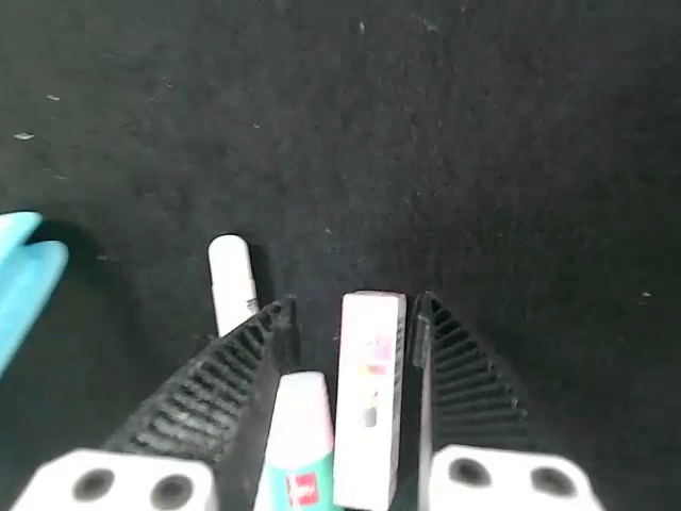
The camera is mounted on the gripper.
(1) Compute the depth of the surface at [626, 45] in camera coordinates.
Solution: ~13.4 centimetres.
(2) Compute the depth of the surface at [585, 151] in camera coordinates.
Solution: ~13.7 centimetres.
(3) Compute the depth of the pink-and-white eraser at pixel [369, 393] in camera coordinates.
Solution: ~13.9 centimetres.
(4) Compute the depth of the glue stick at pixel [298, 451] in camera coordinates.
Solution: ~14.5 centimetres.
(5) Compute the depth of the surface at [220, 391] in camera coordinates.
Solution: ~9.7 centimetres.
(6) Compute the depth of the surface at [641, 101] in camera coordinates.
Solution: ~13.3 centimetres.
